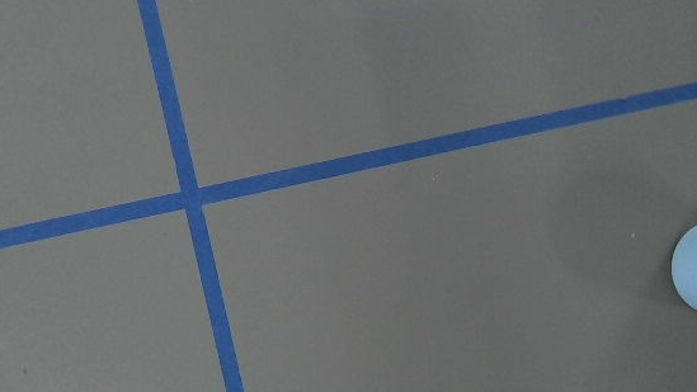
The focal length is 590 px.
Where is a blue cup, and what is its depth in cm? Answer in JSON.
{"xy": [688, 267], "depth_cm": 35.4}
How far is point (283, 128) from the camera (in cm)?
34.2
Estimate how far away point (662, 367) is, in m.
0.365
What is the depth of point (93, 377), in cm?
33.5
